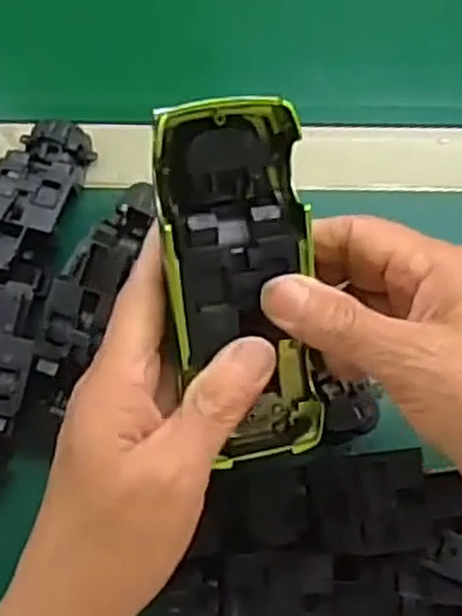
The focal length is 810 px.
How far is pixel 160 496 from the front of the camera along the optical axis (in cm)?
26.0

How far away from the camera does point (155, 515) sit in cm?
26.1

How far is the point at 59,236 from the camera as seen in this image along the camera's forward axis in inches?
17.07

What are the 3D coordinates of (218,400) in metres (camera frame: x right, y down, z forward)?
(-0.004, 0.032, 0.278)

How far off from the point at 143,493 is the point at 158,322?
0.204 ft

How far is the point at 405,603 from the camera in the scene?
1.178ft

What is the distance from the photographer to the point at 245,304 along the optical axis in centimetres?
29.1

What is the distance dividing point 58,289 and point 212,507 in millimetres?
127

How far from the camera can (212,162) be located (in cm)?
28.7

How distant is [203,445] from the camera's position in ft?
0.885

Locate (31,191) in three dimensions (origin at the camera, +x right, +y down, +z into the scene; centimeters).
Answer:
(-10.4, -6.1, 42.1)

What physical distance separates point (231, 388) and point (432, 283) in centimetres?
7.8

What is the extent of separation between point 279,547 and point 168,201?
171mm

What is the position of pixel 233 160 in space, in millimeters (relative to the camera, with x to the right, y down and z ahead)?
(1, -53, 287)

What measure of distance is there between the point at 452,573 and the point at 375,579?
0.034 metres

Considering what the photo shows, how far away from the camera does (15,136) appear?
0.464 metres

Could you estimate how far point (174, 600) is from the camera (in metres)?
0.372
